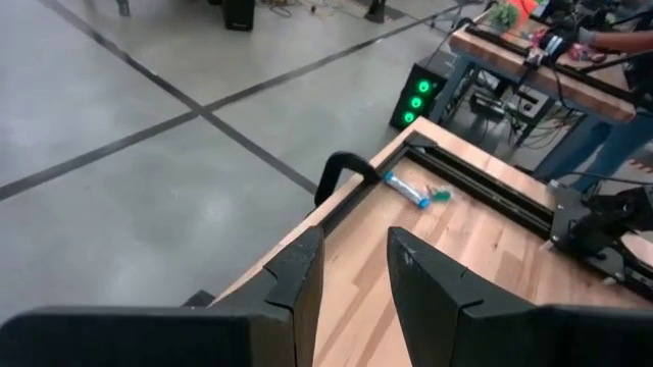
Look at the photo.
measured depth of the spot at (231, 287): 41.1 cm
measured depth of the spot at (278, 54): 291.6 cm
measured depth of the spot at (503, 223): 61.9 cm
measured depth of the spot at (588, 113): 131.0 cm
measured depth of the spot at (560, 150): 147.1 cm
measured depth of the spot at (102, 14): 269.8 cm
